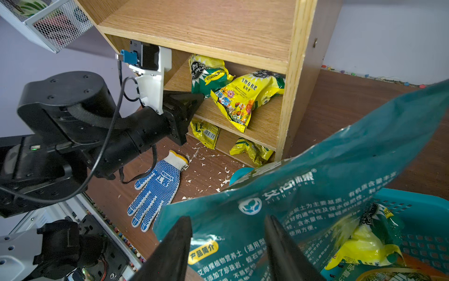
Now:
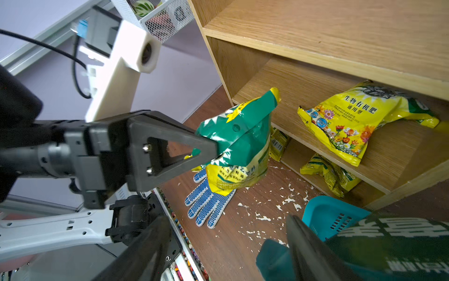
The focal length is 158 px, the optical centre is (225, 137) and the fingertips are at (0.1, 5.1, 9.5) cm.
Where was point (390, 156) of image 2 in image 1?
[276, 123]
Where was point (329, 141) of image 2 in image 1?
[228, 115]
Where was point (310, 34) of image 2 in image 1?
[183, 26]
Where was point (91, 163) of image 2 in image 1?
out of view
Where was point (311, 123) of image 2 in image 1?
[217, 102]
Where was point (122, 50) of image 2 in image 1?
out of view
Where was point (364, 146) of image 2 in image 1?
[249, 115]
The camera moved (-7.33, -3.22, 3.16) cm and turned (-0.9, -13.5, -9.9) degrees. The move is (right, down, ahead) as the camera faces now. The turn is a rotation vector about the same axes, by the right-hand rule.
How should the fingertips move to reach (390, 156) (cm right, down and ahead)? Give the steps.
Same point in image 1: (276, 123)
Lens distortion: small
Corrected for the turn = (276, 123) rotated by (0.9, 13.5, 9.9) degrees = (323, 132)
Shift in x = 323 - 390 = -67 px
Pixels from centre = 323 - 225 = 98 px
Depth = (focal length * move right - pixels from centre * move ahead) / shift = (158 * (-7.33) - 98 * 3.16) / (-67) = (-1158.14 - 309.68) / (-67) = -1467.82 / (-67) = 21.9 cm
Right of the camera ≈ 23.0 cm
Down from the camera ≈ 2.5 cm
From the fingertips = (right, down, depth) - fingertips = (23.0, 2.5, 21.9) - (0.1, 5.1, 9.5) = (22.9, -2.6, 12.4) cm
If I closed now, would that point be between the fingertips? no
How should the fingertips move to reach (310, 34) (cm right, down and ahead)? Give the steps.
Same point in image 1: (183, 26)
Lens distortion: small
Corrected for the turn = (183, 26) rotated by (0.9, 13.5, 9.9) degrees = (240, 22)
Shift in x = 240 - 310 = -70 px
Pixels from centre = 240 - 225 = 15 px
Depth = (focal length * move right - pixels from centre * move ahead) / shift = (158 * (-7.33) - 15 * 3.16) / (-70) = (-1158.14 - 47.4) / (-70) = -1205.54 / (-70) = 17.2 cm
Right of the camera ≈ 9.3 cm
Down from the camera ≈ -10.5 cm
From the fingertips = (right, down, depth) - fingertips = (9.3, -10.5, 17.2) - (0.1, 5.1, 9.5) = (9.2, -15.6, 7.7) cm
If I closed now, would that point be between the fingertips? no
